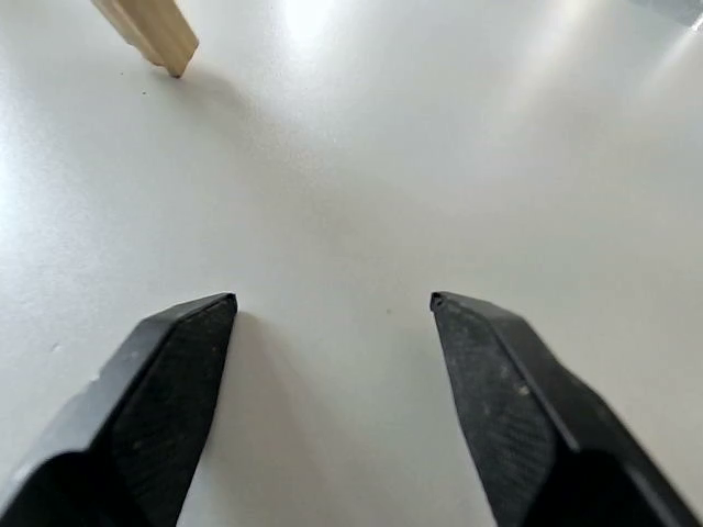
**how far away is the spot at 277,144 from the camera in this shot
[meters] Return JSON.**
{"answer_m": 0.142}

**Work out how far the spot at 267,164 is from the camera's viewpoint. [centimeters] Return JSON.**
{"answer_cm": 13.5}

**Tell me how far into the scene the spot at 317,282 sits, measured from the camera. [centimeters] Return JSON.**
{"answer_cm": 11.0}

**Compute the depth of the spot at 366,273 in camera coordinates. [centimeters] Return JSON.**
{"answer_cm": 11.3}

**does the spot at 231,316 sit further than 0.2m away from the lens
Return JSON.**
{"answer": false}

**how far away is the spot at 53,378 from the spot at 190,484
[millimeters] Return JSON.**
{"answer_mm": 51}

